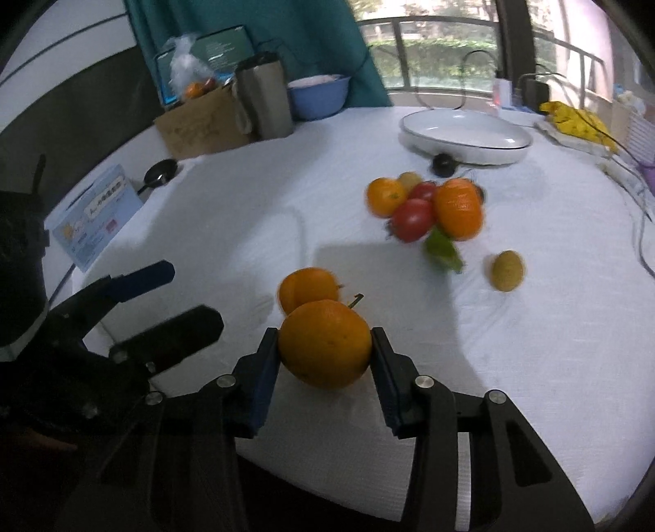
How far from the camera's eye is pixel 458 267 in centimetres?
14.8

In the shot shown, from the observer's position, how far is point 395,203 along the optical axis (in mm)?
184

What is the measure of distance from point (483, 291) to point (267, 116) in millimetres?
415

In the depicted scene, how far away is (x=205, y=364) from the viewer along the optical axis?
14.9 centimetres

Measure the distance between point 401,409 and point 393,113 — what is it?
1.624 ft

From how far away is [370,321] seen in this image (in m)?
0.145

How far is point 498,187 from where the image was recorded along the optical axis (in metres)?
0.197

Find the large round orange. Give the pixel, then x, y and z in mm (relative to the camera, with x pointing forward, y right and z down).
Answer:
[325, 343], at (96, 1, 30)

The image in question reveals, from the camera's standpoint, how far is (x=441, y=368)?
11.5 centimetres

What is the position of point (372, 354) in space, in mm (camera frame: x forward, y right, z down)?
(103, 21, 38)

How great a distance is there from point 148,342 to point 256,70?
40.9 centimetres

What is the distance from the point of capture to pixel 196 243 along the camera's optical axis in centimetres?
24.6

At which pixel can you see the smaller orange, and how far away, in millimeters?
[307,287], 139 millimeters

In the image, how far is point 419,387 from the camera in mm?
71

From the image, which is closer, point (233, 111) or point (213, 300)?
point (213, 300)

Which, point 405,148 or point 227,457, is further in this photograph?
point 405,148

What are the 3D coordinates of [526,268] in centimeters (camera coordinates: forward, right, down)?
(13.5, 14.2, 0.1)

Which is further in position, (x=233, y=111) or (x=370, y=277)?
(x=233, y=111)

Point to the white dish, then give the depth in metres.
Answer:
[466, 138], 0.273 metres

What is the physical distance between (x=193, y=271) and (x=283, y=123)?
1.052ft
